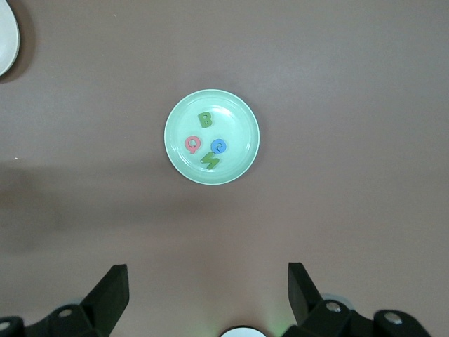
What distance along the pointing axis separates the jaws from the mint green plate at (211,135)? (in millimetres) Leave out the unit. 434
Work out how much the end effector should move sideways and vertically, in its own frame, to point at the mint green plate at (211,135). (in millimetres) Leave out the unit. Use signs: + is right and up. -16, 84
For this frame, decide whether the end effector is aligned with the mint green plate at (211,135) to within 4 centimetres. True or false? false
